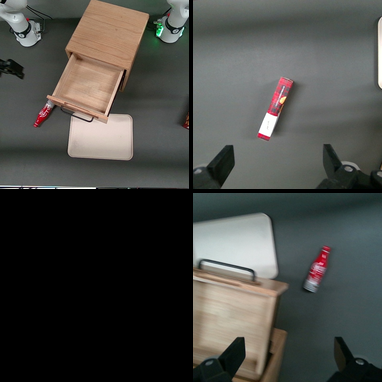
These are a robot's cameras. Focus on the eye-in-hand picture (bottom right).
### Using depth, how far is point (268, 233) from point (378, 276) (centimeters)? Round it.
50 centimeters

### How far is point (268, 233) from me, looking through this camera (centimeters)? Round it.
64 centimeters

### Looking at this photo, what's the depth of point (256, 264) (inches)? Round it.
27 inches

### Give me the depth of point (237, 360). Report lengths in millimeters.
125 millimeters

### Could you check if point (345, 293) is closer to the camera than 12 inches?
No

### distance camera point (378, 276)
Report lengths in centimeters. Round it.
61 centimeters

